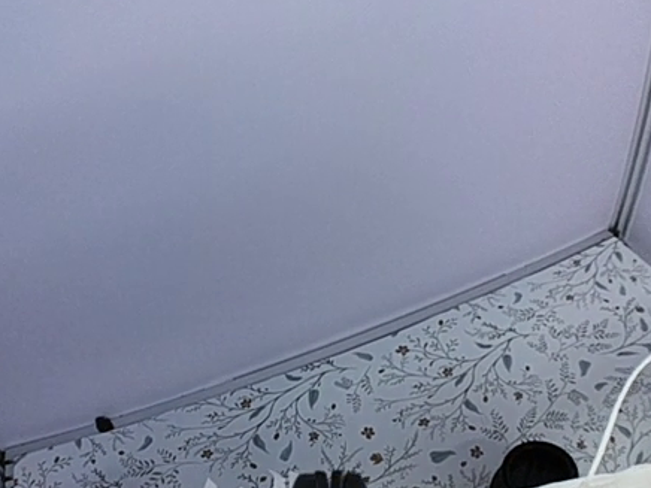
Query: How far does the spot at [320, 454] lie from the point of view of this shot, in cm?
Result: About 61.1 cm.
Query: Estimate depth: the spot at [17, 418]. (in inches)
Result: About 24.3 in.
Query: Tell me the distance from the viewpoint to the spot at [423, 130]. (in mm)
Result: About 608 mm.
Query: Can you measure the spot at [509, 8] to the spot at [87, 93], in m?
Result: About 0.490 m.
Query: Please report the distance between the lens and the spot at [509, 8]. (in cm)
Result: About 55.1 cm.
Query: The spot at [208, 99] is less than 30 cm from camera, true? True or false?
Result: False.
